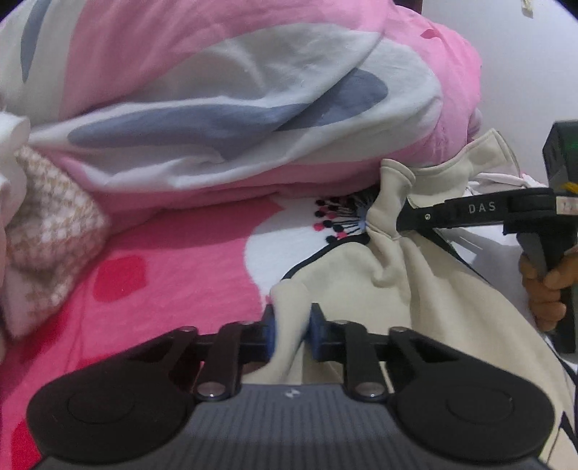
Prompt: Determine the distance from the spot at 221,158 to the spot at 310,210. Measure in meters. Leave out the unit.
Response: 0.099

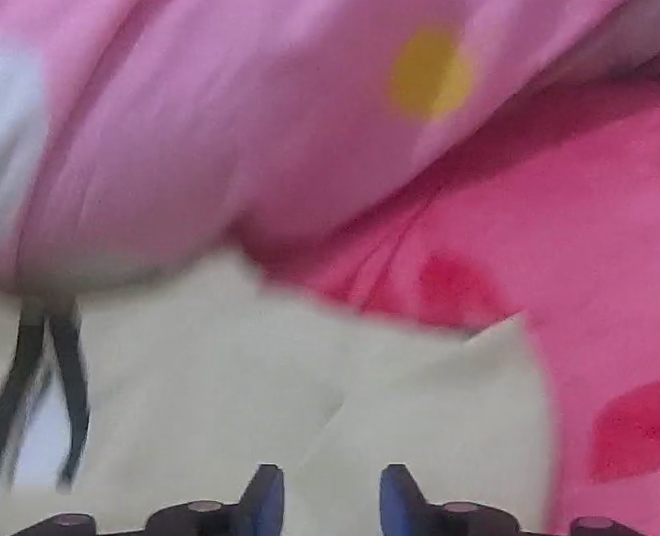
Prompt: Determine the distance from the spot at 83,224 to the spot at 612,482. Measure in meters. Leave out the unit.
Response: 0.259

